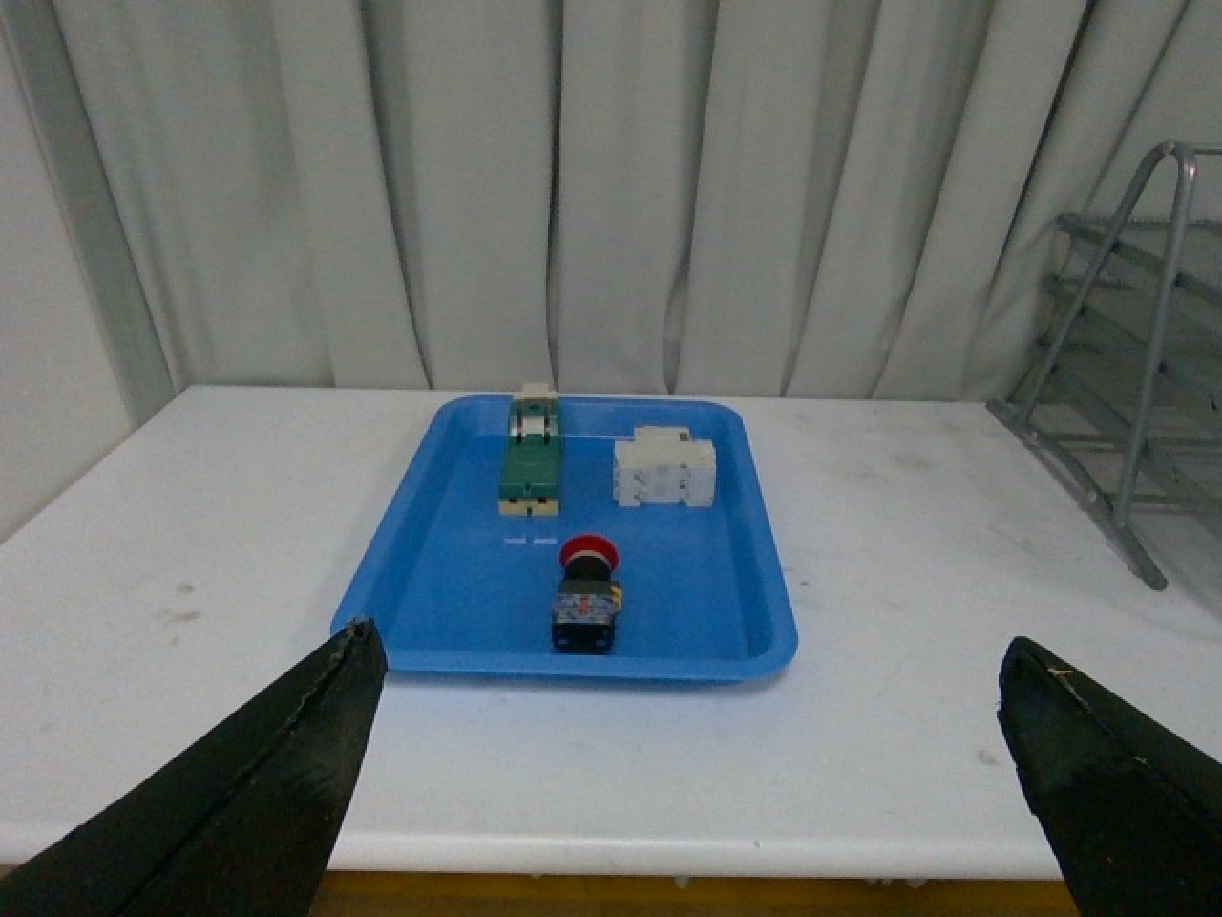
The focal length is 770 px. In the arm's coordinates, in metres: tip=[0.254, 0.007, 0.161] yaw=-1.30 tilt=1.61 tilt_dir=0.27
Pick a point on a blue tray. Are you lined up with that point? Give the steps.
Blue tray: pixel (461, 593)
Going straight down, the gripper lands: below the image
Offset right in the image: about -0.101 m
Offset up in the image: about 0.327 m
Image right, in the arm's axes = (cos(yaw), sin(yaw)) = (cos(-1.30), sin(-1.30)) = (0.267, -0.964)
Image up, in the arm's axes = (-sin(yaw), cos(yaw)) = (0.964, 0.267)
Move = offset right * image right + offset up * image up = -0.101 * (0.267, -0.964) + 0.327 * (0.964, 0.267) = (0.288, 0.185) m
Goal = tip + move = (0.254, 0.007) + (0.288, 0.185) = (0.542, 0.192) m
Distance to move = sqrt(0.288^2 + 0.185^2) = 0.342 m
Lined up (within 0.02 m)? 0.342 >= 0.02, so no
